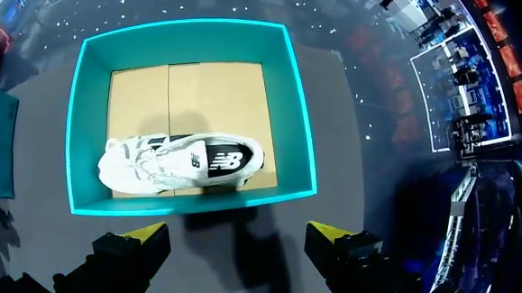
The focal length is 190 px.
The whole shoe less wide than 2.1 inches? Reply YES or NO. Answer: NO
